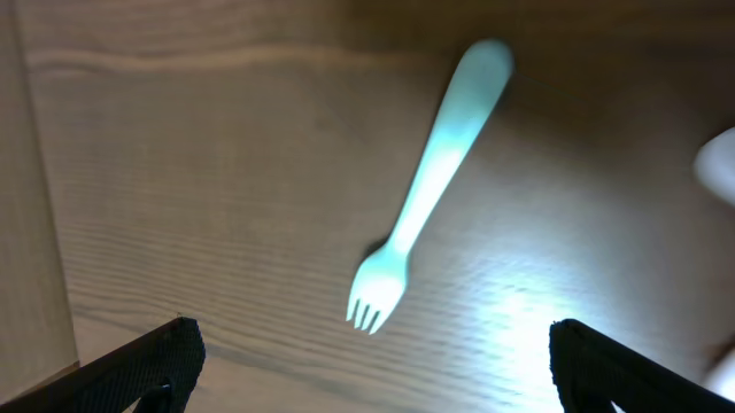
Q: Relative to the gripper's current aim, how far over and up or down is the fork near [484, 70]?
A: 2.0 in right and 2.1 in up
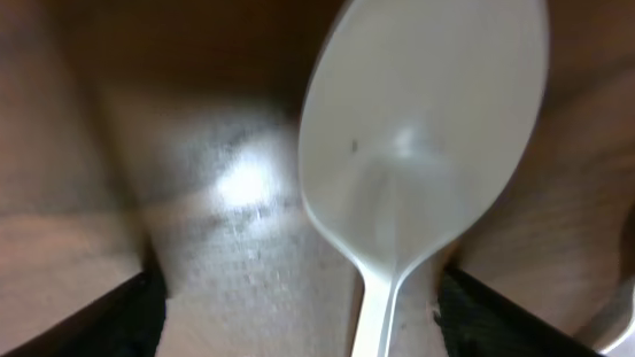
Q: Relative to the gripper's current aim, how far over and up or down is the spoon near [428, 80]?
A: 0.9 in right and 2.2 in up
